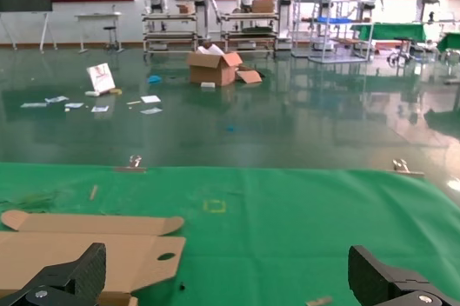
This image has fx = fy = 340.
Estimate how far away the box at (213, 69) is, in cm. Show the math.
True size ≈ 59.2 cm
Edges: (190, 69), (236, 69)
Size in the image = 236 - 190 = 46 px
Depth = focal length × true size / size in the image = 340 × 59.2 / 46 = 437.6 cm
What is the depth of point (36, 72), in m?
5.039
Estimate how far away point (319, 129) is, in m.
3.213
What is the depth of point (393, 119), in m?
3.551
